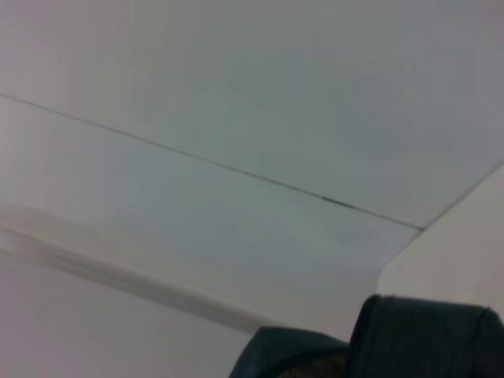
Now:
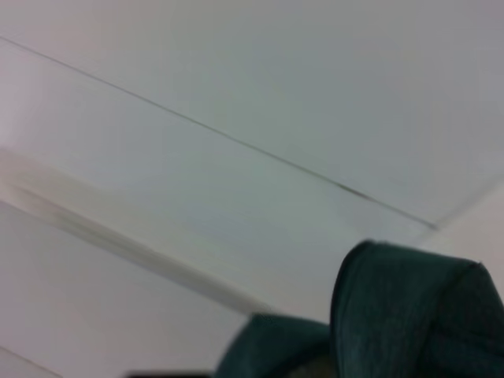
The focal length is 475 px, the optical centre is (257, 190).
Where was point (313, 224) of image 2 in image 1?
[301, 238]
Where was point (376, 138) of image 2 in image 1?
[354, 149]
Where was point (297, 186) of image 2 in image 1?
[281, 202]
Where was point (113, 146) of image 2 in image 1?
[90, 179]
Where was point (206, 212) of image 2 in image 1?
[192, 236]
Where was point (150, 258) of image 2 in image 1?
[141, 286]
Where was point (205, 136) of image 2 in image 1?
[182, 161]
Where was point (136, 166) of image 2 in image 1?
[116, 197]
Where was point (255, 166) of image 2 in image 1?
[236, 186]
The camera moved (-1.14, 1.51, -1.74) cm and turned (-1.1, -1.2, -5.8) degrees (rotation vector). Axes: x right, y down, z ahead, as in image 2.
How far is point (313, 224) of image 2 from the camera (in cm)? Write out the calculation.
In image 1: (301, 238)
Lens distortion: small
With the camera's turn undone = (301, 238) rotated by (1.1, 1.2, 5.8) degrees = (306, 234)
Disparity in y = 234 − 224 = 10 px
Pixels from centre = 234 − 190 = 44 px
Depth = (focal length × move down − pixels from centre × move ahead) / disparity = (475 × 1.51 − 44 × (-1.74)) / 10 = (717.25 − (-76.56)) / 10 = 793.81 / 10 = 79.4 cm
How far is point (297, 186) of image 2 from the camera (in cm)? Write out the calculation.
In image 1: (281, 202)
Lens distortion: small
With the camera's turn undone = (281, 202) rotated by (1.1, 1.2, 5.8) degrees = (290, 196)
Disparity in y = 196 − 186 = 10 px
Pixels from centre = 196 − 190 = 6 px
Depth = (focal length × move down − pixels from centre × move ahead) / disparity = (475 × 1.51 − 6 × (-1.74)) / 10 = (717.25 − (-10.44)) / 10 = 727.69 / 10 = 72.8 cm
